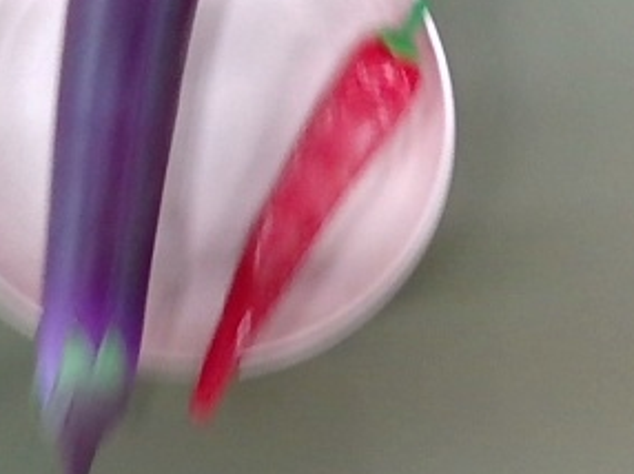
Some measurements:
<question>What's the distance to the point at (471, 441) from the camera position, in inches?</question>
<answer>Around 16.0 in.</answer>
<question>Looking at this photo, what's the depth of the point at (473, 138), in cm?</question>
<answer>Around 35.7 cm.</answer>
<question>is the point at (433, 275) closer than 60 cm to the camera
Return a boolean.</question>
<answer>True</answer>
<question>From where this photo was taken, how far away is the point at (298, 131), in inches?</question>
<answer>Around 13.8 in.</answer>
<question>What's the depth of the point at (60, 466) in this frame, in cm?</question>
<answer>Around 39.9 cm.</answer>
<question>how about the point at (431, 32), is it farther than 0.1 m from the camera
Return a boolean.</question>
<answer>True</answer>
